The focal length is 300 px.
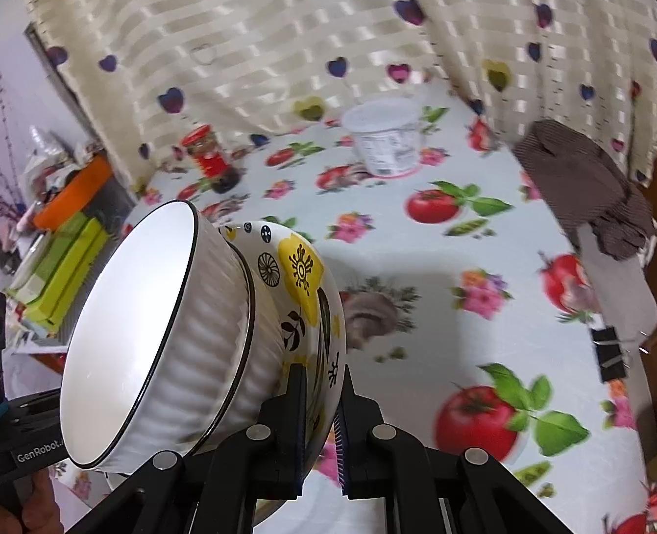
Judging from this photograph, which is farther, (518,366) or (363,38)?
(363,38)

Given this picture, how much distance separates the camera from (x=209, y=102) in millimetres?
547

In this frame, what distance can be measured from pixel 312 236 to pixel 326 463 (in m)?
0.261

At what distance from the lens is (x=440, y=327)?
0.804 feet

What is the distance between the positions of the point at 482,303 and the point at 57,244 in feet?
2.598

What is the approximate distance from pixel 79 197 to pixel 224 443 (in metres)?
0.805

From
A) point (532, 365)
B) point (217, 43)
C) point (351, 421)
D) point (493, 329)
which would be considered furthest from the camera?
point (217, 43)

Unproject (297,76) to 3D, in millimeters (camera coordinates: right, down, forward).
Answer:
(-58, -393, 528)

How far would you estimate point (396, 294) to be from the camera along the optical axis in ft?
0.926

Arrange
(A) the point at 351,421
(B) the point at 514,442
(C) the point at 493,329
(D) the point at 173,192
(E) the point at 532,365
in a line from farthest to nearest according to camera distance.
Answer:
(D) the point at 173,192
(C) the point at 493,329
(E) the point at 532,365
(B) the point at 514,442
(A) the point at 351,421

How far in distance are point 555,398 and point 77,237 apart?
0.876m

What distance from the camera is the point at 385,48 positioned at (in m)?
0.478

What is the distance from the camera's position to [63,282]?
1.556 feet

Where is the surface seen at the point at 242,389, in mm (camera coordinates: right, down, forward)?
(-28, 39, 89)

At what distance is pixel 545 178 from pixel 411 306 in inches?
19.29

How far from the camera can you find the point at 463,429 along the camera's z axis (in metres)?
0.183

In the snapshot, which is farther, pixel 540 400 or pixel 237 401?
pixel 540 400

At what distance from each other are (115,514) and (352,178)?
0.452 meters

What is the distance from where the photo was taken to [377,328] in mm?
265

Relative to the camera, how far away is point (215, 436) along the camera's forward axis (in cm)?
8.0

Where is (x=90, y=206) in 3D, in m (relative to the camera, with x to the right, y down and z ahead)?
(-0.612, -0.176, 0.595)

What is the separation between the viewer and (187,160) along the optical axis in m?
0.683

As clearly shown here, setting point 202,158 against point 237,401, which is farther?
point 202,158
